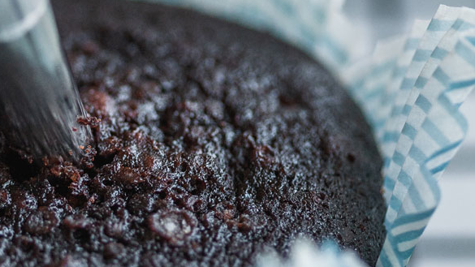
| the piping bag tip nozzle seen at (30, 91) to the chocolate cupcake seen at (101, 218) dist (centimeters) | 1.9 |
